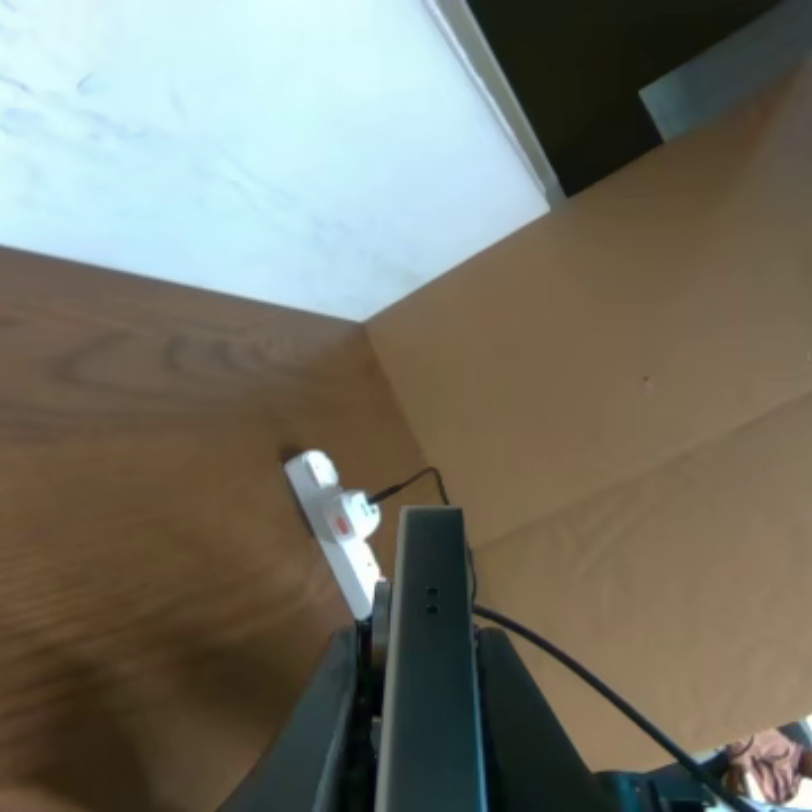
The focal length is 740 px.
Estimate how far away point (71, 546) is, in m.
0.48
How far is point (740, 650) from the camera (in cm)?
103.4
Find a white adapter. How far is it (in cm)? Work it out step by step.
Position in the image: (343, 517)
Edges: (320, 542), (380, 515)
Size in pixels = √((380 - 320)² + (542 - 515)²) = 66 px
True size ≈ 6.8 cm
Distance from the camera = focal length × true size / size in pixels = 740 × 6.8 / 66 = 76.2 cm
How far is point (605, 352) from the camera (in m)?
1.10
